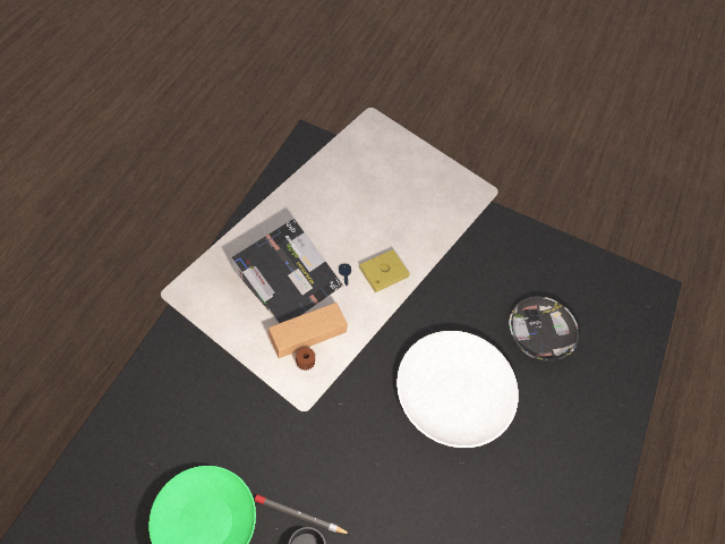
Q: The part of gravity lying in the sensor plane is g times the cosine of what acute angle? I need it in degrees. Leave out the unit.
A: 59
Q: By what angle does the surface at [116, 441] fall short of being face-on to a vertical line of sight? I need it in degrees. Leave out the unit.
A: 0
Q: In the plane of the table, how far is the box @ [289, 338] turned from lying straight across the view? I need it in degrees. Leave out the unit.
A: 26
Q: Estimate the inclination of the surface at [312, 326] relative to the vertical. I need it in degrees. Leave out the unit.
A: 90
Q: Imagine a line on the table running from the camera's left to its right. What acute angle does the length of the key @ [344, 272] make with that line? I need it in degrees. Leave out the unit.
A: 85
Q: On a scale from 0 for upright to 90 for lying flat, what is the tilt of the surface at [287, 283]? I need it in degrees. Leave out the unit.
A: 73
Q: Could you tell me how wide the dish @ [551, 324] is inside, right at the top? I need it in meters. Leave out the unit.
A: 0.10
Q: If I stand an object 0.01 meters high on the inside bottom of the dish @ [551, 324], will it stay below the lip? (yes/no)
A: Yes
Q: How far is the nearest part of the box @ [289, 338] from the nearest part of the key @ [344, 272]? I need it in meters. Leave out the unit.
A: 0.05
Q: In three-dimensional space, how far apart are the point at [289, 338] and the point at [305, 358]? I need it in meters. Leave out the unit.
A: 0.04
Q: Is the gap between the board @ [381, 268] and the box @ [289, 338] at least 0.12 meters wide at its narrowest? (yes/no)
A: No
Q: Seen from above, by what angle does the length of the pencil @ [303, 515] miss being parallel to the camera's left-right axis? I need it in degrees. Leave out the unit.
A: 19
